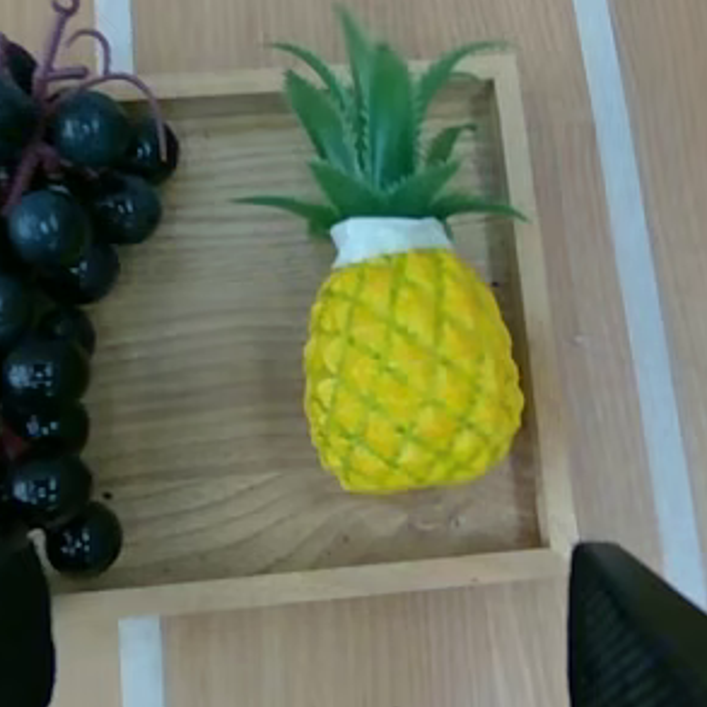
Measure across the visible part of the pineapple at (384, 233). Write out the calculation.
Physical size ≈ 12.3 cm
Opposite edges: (354, 21), (421, 486)
Size in the image = √((421 − 354)² + (486 − 21)²) = 470 px
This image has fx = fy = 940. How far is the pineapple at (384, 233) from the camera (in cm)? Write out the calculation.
Depth = focal length × physical size ÷ size in the image = 940 × 12.3 ÷ 470 = 24.6 cm
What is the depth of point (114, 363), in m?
0.282
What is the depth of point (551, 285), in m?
0.303
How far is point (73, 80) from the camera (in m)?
0.274
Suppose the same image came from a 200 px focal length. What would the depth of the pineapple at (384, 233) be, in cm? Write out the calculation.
Depth = focal length × physical size ÷ size in the image = 200 × 12.3 ÷ 470 = 5.2 cm
